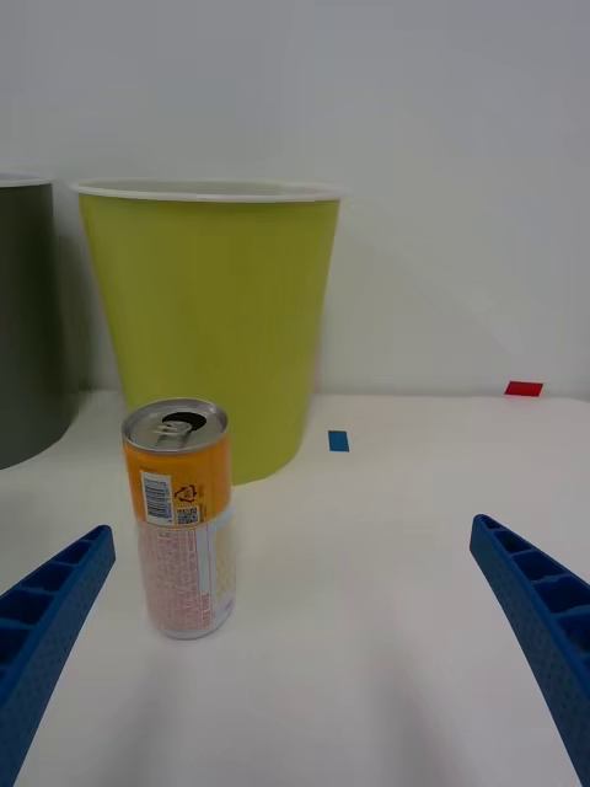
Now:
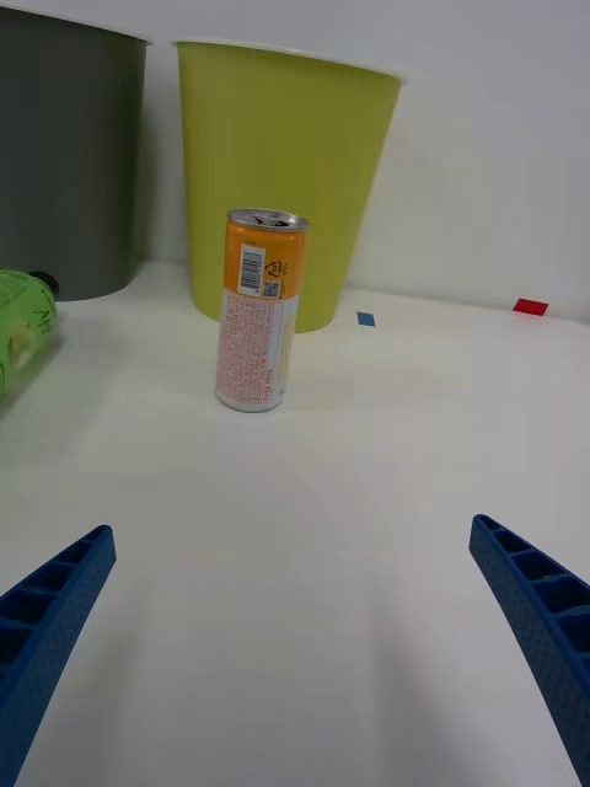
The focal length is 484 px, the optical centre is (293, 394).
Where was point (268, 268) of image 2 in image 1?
[178, 495]
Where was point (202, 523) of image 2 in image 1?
out of view
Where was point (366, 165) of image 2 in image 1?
[312, 292]
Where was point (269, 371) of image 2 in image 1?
[205, 596]
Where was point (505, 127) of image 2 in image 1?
[468, 213]
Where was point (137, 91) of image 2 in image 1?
[42, 235]
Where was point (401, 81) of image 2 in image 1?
[339, 199]
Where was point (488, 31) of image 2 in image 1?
[434, 120]
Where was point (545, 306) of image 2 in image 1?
[539, 386]
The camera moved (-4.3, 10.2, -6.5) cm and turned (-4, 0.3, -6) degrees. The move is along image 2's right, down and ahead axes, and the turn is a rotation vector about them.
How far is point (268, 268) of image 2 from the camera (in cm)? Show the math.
In image 1: (178, 495)
Lens distortion: small
Corrected for the turn = (178, 495) rotated by (4, -0.3, 6) degrees = (169, 448)
Shift in y = 448 − 268 = 180 px
Pixels from centre = 448 − 394 = 54 px
Depth = (focal length × move down − pixels from centre × move ahead) / shift = (484 × 10.2 − 54 × (-6.5)) / 180 = (4936.8 − (-351)) / 180 = 5287.8 / 180 = 29.4 cm
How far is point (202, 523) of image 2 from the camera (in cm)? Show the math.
In image 1: out of view, so can't triangulate
Estimated depth ≈ 25.9 cm
